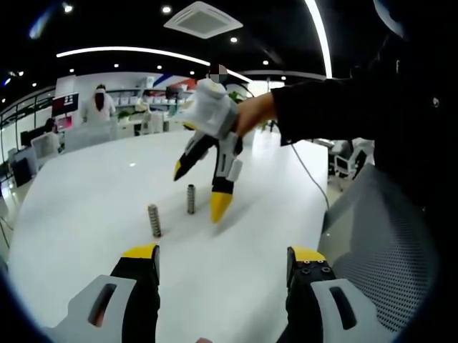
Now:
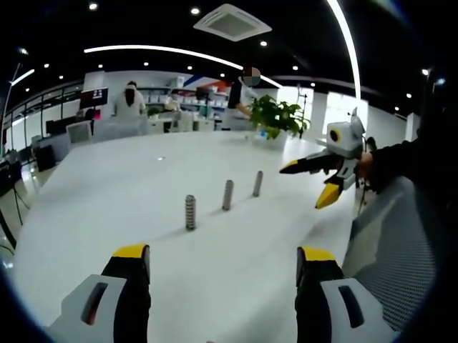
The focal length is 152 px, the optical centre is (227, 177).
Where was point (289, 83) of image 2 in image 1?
[259, 78]
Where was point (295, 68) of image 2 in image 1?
[265, 62]
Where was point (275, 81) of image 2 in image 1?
[244, 76]
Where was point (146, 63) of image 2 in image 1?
[116, 65]
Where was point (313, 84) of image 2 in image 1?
[283, 78]
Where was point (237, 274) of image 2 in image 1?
[207, 278]
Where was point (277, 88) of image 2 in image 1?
[247, 83]
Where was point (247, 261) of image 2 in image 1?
[216, 263]
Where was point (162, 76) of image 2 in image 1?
[132, 77]
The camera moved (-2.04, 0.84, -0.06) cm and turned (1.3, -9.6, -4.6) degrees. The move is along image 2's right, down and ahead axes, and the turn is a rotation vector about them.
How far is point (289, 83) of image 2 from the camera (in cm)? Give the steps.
Same point in image 1: (259, 78)
Lens distortion: too large to triangulate
Depth by eye ≈ 421.1 cm
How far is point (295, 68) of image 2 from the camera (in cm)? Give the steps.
Same point in image 1: (265, 62)
Lens distortion: too large to triangulate
Depth by eye ≈ 320.3 cm
